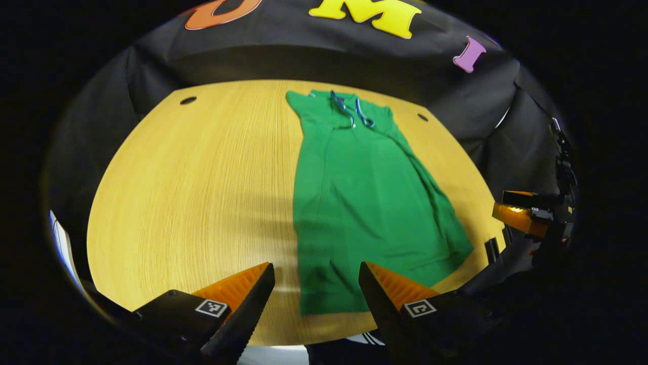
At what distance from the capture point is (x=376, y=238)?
0.211 metres

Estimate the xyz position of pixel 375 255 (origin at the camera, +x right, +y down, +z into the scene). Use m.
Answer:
(0.077, 0.113, 0.197)

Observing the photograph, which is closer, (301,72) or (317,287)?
(317,287)

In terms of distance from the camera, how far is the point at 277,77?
0.404 meters

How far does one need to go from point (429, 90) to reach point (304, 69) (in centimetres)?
53.0

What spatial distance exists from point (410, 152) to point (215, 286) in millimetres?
417

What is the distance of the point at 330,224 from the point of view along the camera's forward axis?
8.31 inches

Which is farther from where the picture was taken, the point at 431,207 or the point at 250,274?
the point at 431,207

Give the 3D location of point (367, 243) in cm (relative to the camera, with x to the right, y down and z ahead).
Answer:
(6.5, 9.4, 20.5)

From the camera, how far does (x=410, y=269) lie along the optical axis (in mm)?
191

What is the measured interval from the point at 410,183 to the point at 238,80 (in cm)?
59.0

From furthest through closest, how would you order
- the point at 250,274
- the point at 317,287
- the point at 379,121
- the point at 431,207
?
the point at 379,121 → the point at 431,207 → the point at 317,287 → the point at 250,274

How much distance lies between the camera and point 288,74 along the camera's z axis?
401 millimetres

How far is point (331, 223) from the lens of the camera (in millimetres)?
212

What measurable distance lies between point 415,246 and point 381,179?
0.471ft

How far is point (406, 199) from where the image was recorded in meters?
0.260

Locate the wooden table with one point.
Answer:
(202, 192)

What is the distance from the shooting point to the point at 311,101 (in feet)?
1.173

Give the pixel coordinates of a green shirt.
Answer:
[365, 203]
